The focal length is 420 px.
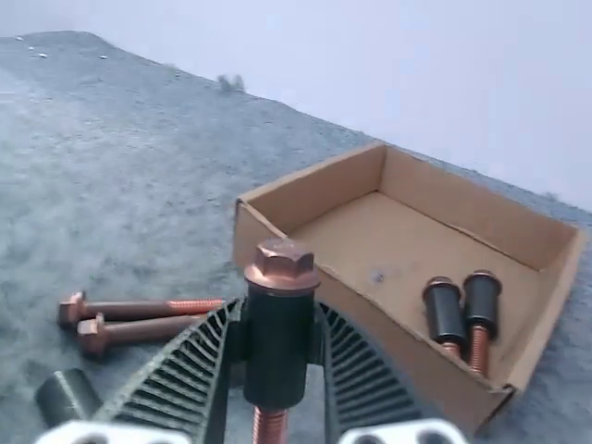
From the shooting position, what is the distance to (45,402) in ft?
0.490

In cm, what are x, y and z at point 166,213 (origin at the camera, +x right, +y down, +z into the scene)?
(-9.1, -0.6, 27.1)

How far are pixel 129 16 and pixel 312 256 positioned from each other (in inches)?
22.90

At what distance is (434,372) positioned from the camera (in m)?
0.172

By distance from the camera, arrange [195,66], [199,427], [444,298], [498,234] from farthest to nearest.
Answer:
[195,66] → [498,234] → [444,298] → [199,427]

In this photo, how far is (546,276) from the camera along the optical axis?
0.267m

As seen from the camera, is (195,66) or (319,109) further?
(195,66)

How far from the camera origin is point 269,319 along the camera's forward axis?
0.105 meters

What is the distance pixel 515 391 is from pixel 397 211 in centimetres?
17.8

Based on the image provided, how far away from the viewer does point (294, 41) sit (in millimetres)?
463

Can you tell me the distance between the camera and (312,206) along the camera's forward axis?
0.277 meters

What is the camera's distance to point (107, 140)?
346 mm

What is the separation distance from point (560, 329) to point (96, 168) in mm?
323

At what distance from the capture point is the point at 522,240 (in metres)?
0.285

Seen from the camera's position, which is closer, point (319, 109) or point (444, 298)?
point (444, 298)

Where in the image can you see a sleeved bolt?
(277,314)

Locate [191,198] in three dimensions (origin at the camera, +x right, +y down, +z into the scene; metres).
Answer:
(-0.080, -0.017, 0.292)

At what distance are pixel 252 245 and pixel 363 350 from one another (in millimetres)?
134
